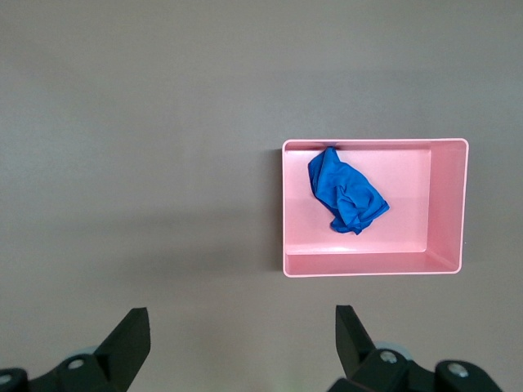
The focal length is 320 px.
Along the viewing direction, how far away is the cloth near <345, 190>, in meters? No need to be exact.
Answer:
0.60 m.
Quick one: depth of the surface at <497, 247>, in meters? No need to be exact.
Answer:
0.66 m.
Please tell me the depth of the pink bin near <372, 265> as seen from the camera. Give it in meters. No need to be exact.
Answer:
0.61 m.
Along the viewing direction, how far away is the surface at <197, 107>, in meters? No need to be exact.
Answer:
0.62 m.
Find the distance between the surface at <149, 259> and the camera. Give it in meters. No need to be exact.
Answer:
0.66 m.
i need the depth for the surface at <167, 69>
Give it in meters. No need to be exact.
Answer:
0.61 m.
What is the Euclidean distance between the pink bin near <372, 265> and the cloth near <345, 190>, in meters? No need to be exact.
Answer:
0.15 m.
